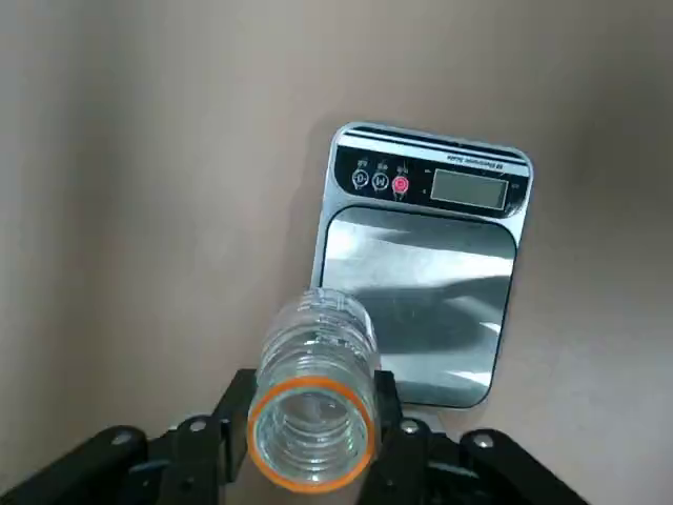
Q1. How far does the point at 625,26 lie from the point of view of this shot? Use m. Reply in plain English.
A1. The depth is 0.294 metres.

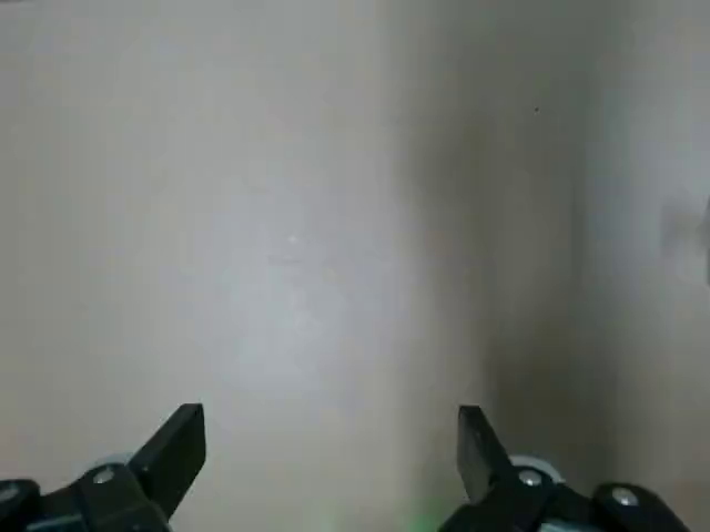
Q2. How far does the point at 667,151 lie from the point of view of this shot? Use m. Reply in plain English.
A2. The depth is 0.541 metres.

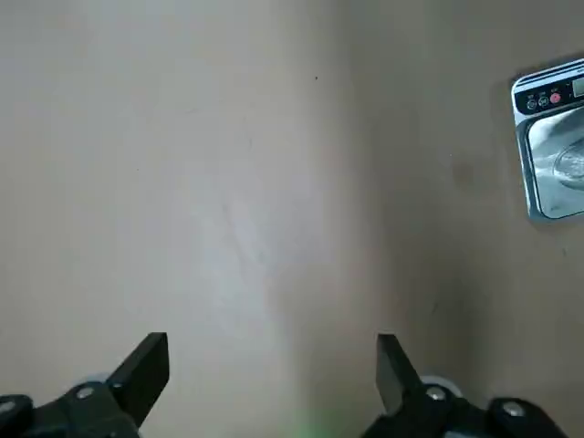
Q3. How far does the point at 238,234 lie from the point of view of this shot? Use m. Reply in plain English.
A3. The depth is 0.555 metres.

